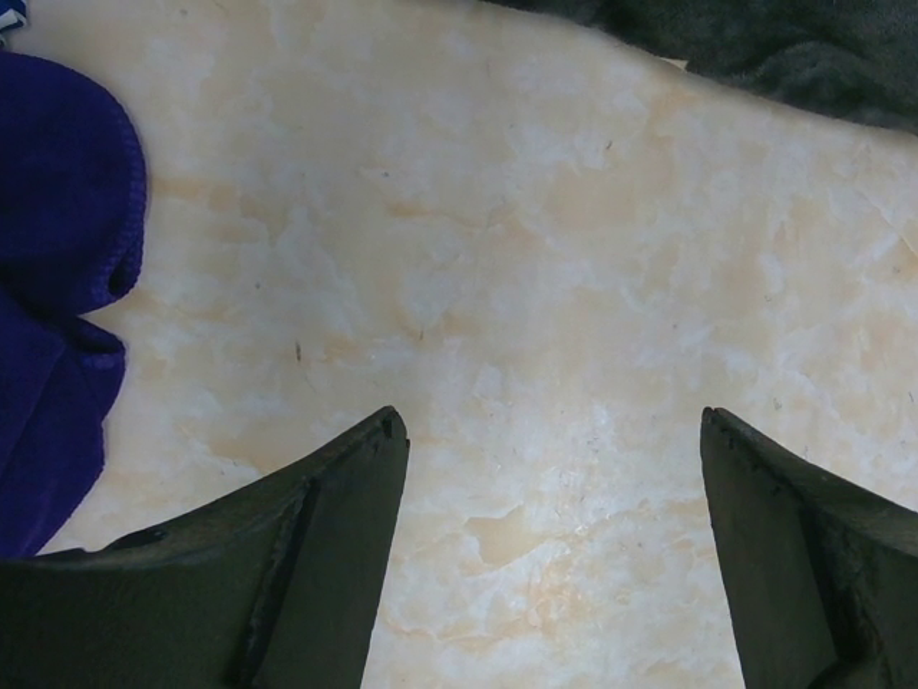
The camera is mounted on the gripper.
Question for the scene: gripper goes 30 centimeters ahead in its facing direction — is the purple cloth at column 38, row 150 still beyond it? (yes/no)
No.
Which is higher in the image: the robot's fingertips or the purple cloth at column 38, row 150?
The purple cloth at column 38, row 150.
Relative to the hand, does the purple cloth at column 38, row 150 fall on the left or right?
Left.
